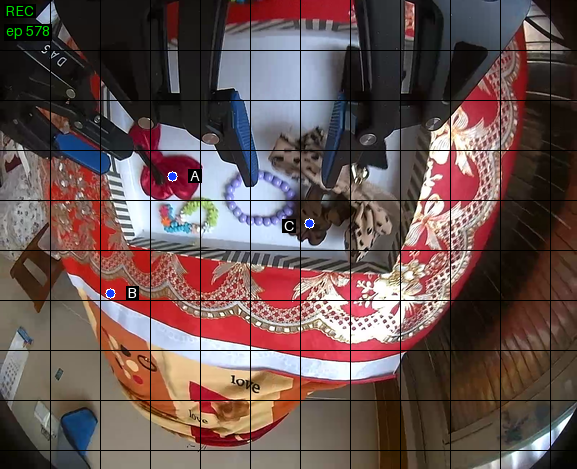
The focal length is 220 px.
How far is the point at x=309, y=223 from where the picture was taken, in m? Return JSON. {"answer_m": 0.215}
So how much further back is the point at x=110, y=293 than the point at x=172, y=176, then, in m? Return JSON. {"answer_m": 0.085}
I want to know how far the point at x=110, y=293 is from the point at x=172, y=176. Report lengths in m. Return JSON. {"answer_m": 0.276}
